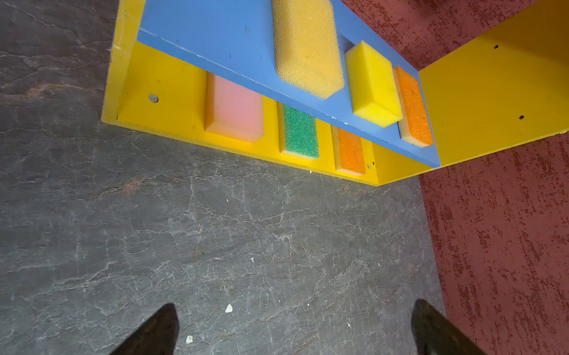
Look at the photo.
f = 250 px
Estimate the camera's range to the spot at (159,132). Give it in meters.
About 0.292 meters from the camera.
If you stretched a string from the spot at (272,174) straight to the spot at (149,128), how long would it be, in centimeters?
I'd say 17.5 centimeters.
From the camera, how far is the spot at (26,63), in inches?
It's about 9.5 inches away.
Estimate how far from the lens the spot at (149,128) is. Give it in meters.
It's about 0.282 meters away.
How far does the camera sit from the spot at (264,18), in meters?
About 0.244 meters from the camera.
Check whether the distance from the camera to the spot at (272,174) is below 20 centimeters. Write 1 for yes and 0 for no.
0
